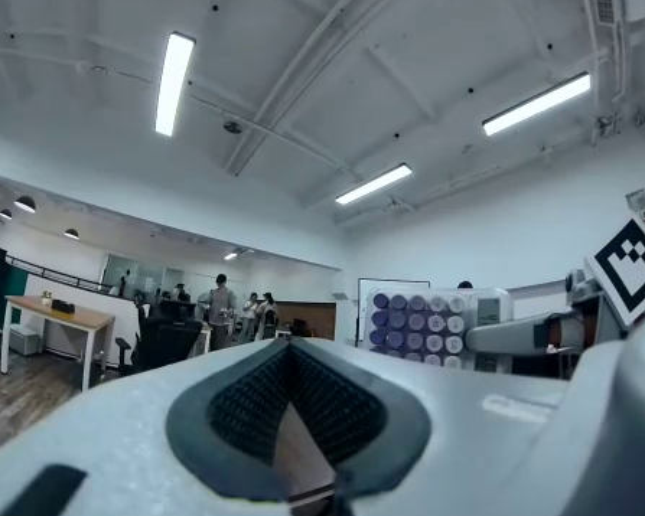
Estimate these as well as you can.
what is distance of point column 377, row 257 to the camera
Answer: 4.34m.
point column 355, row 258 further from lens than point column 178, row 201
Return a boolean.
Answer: True
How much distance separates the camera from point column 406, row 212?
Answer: 4.00m.
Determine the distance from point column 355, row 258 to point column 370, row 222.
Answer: 0.83m.
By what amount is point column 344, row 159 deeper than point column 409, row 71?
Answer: 1.45m.
